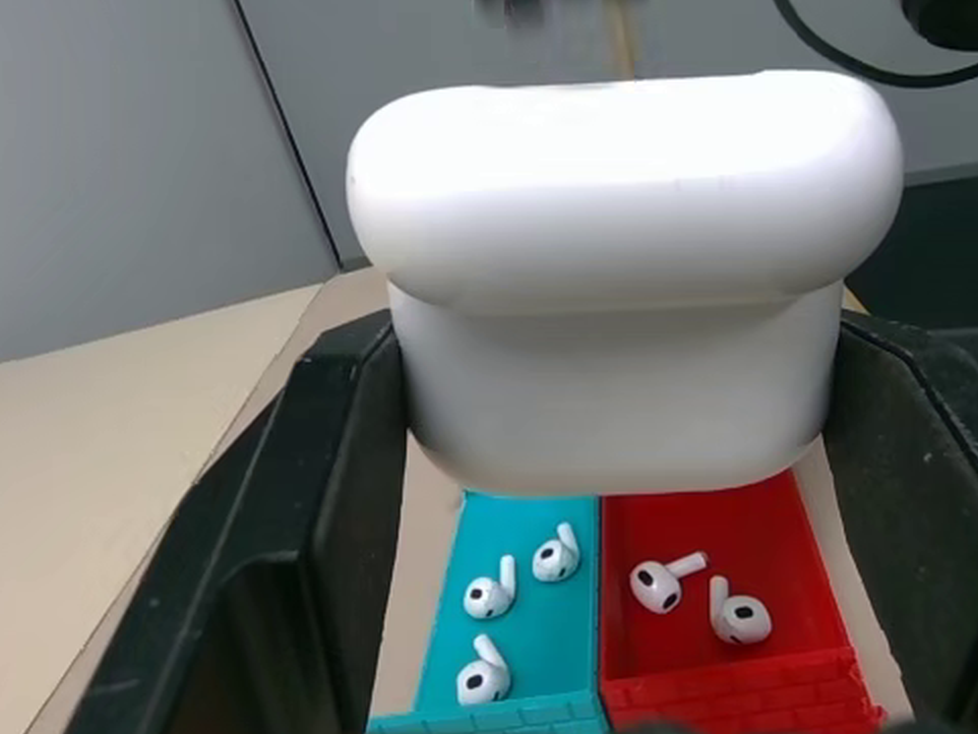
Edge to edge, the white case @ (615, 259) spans 4.6 cm.
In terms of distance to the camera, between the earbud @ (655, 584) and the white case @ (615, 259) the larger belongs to the earbud.
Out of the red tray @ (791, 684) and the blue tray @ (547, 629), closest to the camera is the red tray.
